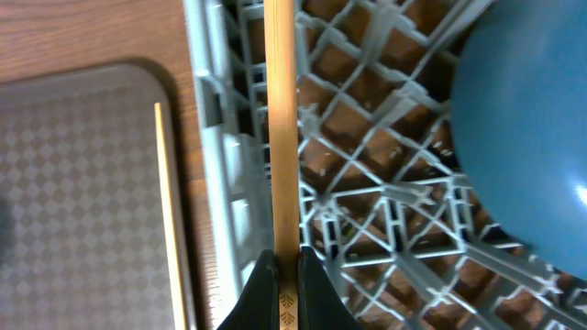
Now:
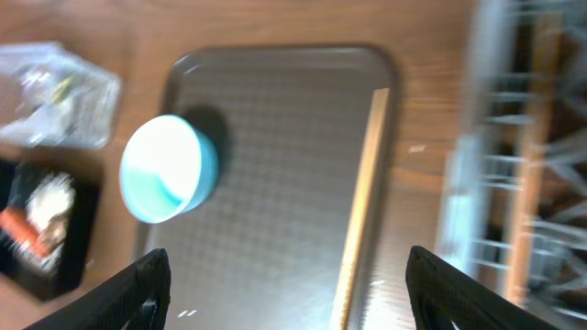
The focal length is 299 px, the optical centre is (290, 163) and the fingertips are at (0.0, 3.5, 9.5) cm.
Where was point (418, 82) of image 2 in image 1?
[190, 87]
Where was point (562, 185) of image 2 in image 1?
[328, 154]
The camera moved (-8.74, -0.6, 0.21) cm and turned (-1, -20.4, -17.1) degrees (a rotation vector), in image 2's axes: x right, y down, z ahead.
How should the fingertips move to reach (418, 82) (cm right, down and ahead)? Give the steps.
Match in image 1: (190, 87)
Lens distortion: small
Corrected for the turn = (190, 87) rotated by (1, 20.4, 17.1) degrees = (324, 75)
Parallax in x = 324 - 418 = -94 px
Pixels from centre = 324 - 290 = 34 px
Depth = (focal length · move right - pixels from centre · move ahead) / parallax = (299 · (-8.74) - 34 · 0.21) / (-94) = (-2613.26 - 7.14) / (-94) = -2620.4 / (-94) = 27.9 cm
Right of the camera ≈ 12.0 cm
Down from the camera ≈ -7.7 cm
From the fingertips = (right, down, depth) - fingertips = (12.0, -7.7, 27.9) - (0.0, 3.5, 9.5) = (12.0, -11.2, 18.4) cm
Would the fingertips close on that exact spot? no
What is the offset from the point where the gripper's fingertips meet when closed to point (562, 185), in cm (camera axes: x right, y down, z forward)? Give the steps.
Match in image 1: (328, 154)
Lens distortion: small
Corrected for the turn = (328, 154) rotated by (1, 20.4, 17.1) degrees = (447, 178)
Parallax in x = 447 - 562 = -115 px
Pixels from centre = 447 - 290 = 157 px
Depth = (focal length · move right - pixels from centre · move ahead) / parallax = (299 · (-8.74) - 157 · 0.21) / (-115) = (-2613.26 - 32.97) / (-115) = -2646.23 / (-115) = 23.0 cm
Right of the camera ≈ 21.2 cm
Down from the camera ≈ 1.7 cm
From the fingertips = (right, down, depth) - fingertips = (21.2, 1.7, 23.0) - (0.0, 3.5, 9.5) = (21.2, -1.8, 13.5) cm
Would the fingertips close on that exact spot? no
